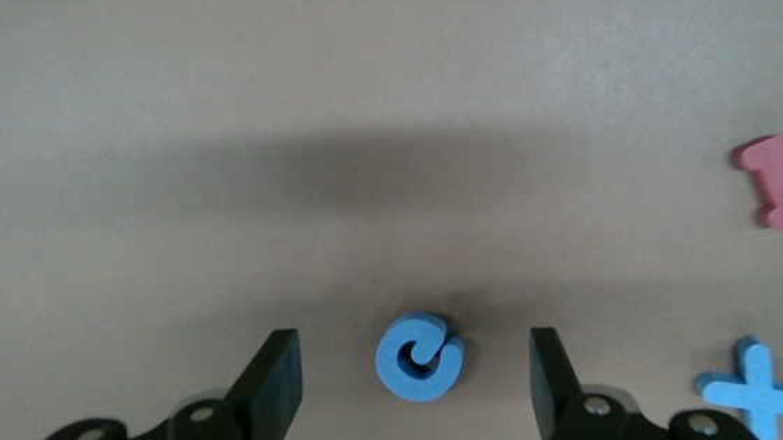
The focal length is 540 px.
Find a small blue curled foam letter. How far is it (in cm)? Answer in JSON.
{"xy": [408, 369], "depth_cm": 20.2}
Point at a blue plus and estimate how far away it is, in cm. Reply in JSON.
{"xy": [762, 400], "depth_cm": 19.0}
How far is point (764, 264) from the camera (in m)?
0.194
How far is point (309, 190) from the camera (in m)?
0.208
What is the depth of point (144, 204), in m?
0.214
